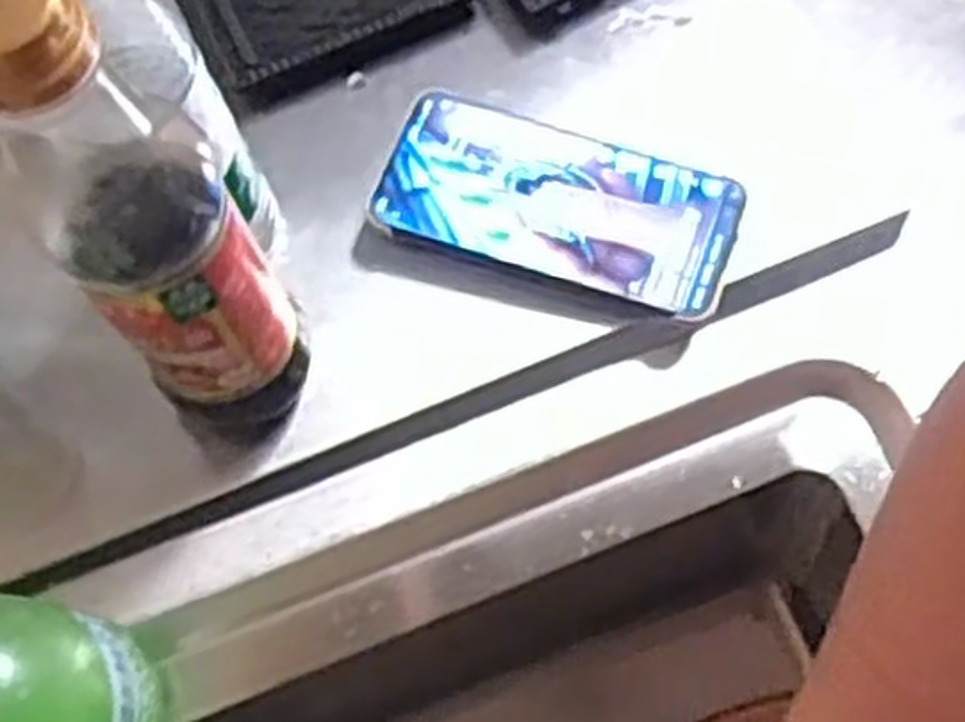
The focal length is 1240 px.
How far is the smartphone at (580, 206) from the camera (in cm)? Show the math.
Edge pixels: (387, 158), (729, 261)
Physical size parallel to the image plane ≈ 16.4 cm
Size in the image = √((729 − 387)² + (261 − 158)²) = 357 px
Distance from the camera = focal length × physical size / size in the image = 1240 × 16.4 / 357 = 57.0 cm
